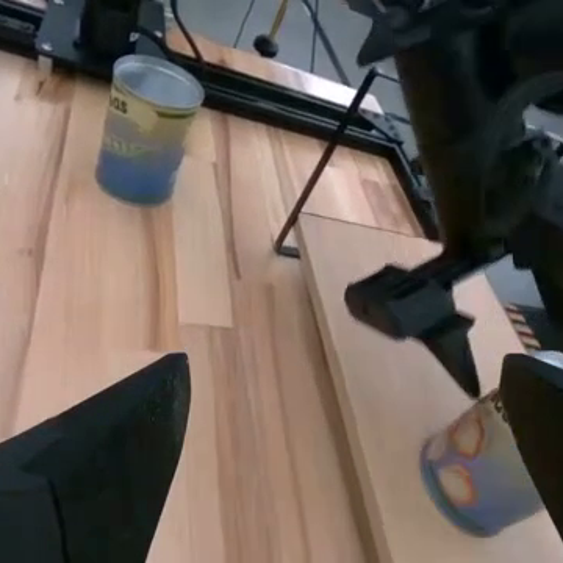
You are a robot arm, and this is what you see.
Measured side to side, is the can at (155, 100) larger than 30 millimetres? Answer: yes
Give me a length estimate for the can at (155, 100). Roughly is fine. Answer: 114 millimetres
